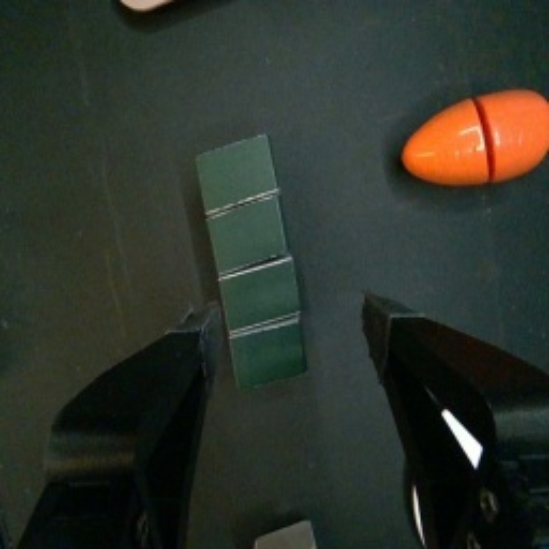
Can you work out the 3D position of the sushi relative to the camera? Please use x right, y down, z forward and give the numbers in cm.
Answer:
[10.8, -5.3, 17.6]
